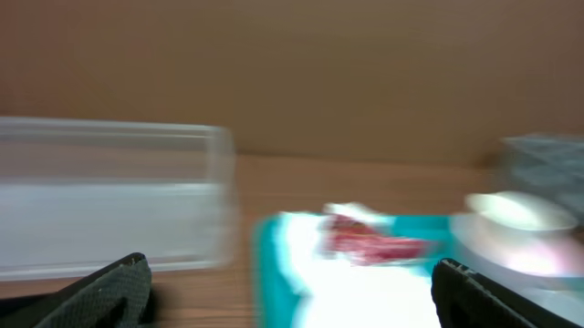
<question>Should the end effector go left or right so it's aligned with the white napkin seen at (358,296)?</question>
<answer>right</answer>
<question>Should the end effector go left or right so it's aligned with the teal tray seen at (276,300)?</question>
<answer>left</answer>
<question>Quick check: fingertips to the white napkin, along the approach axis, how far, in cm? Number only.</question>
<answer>14.4</answer>
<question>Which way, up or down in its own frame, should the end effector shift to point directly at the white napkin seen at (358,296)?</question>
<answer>down</answer>
